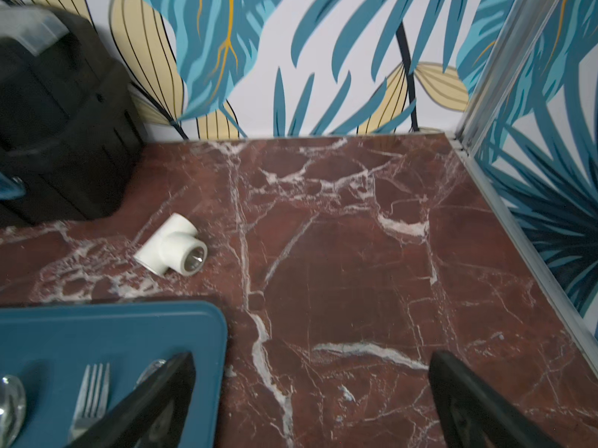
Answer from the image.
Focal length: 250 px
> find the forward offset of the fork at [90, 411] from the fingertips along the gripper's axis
5.5 cm
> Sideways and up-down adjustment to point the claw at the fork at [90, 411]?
left by 18.1 cm, down by 13.4 cm
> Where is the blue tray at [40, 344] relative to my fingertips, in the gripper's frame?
left by 25.6 cm, down by 11.6 cm, forward by 9.9 cm
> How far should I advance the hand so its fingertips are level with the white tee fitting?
15.9 cm
